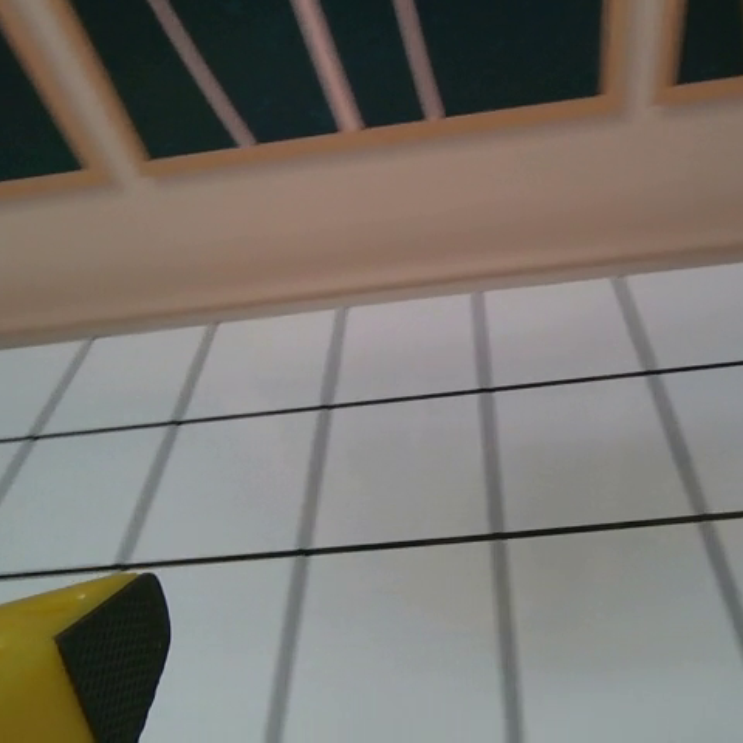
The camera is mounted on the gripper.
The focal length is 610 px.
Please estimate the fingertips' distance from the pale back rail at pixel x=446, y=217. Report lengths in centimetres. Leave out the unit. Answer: 38.0
